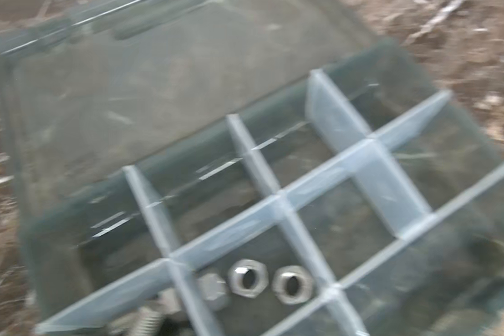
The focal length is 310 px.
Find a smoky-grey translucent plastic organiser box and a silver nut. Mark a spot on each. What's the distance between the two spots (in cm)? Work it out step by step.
Smoky-grey translucent plastic organiser box: pixel (189, 200), depth ≈ 24.3 cm
Silver nut: pixel (247, 277), depth ≈ 22.4 cm
Gap in the image plane ≈ 7.2 cm
Depth gap = 24.3 - 22.4 = 1.9 cm
Distance = sqrt(gap in the image plane^2 + depth gap^2) = sqrt(7.2^2 + 1.9^2) = 7.4 cm
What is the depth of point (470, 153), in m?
0.233
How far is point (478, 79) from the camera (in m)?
0.300
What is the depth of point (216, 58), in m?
0.296
